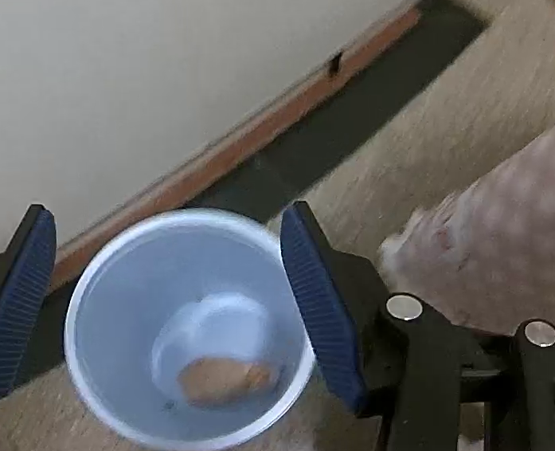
Input: Work out how far the bin located at <190, 334> is from the camera's viewpoint.
1. 70.3 centimetres
2. 137.7 centimetres
Output: 1. 70.3 centimetres
Input: Which object lies further away from the lens, the brown trash located at <221, 380> or the spot at <123, 283>?
1. the spot at <123, 283>
2. the brown trash located at <221, 380>
Output: 2. the brown trash located at <221, 380>
Input: When you look at this photo, can you tell me which of the two, the spot at <17, 27> or the spot at <366, 354>, is positioned farther away from the camera that took it?
1. the spot at <366, 354>
2. the spot at <17, 27>
Output: 2. the spot at <17, 27>
Input: Depth of the spot at <172, 84> from the viewer?
1. 58.1 centimetres
2. 41.2 centimetres
Output: 1. 58.1 centimetres
Input: Does the gap between the lens and the spot at <178, 323> exceed 200 centimetres?
1. No
2. Yes
Output: 1. No
